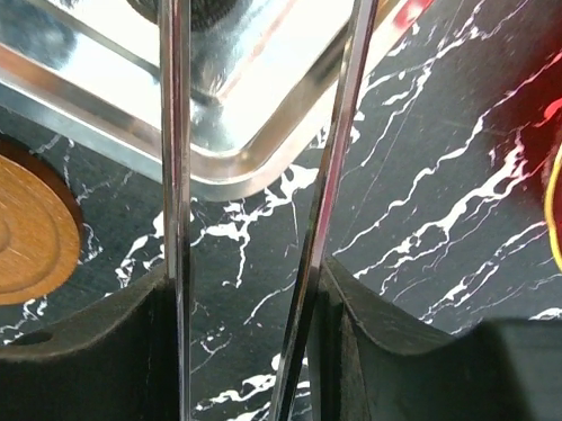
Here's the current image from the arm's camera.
Question: The spot at pixel <462, 180> is how far from the camera? I need it in mm.
Answer: 244 mm

Question: how much farther is the spot at pixel <351, 153> compared to the spot at pixel <401, 333>
I need it in mm.
Answer: 149 mm

Question: How far does the camera sit from the spot at pixel <33, 206>? I need it in mm.
Answer: 211 mm

Question: Camera distance of the spot at pixel <157, 208>? I need it in mm.
Answer: 232 mm

Question: farther from camera: the spot at pixel <421, 17> than the spot at pixel <344, 348>?
Answer: yes

